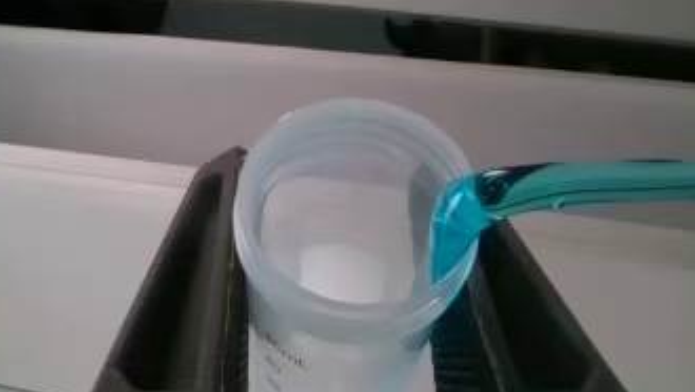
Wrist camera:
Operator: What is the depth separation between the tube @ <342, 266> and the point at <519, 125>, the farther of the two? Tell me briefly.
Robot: 913 millimeters behind.
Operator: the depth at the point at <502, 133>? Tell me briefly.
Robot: 1031 millimeters.
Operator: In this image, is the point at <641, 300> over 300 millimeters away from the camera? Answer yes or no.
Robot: yes
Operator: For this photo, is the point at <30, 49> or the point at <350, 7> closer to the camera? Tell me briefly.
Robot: The point at <30, 49>, by the look of it.
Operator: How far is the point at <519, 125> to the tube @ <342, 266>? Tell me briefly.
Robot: Roughly 952 millimeters in a straight line.
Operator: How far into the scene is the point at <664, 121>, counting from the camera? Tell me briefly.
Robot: 993 millimeters or so.
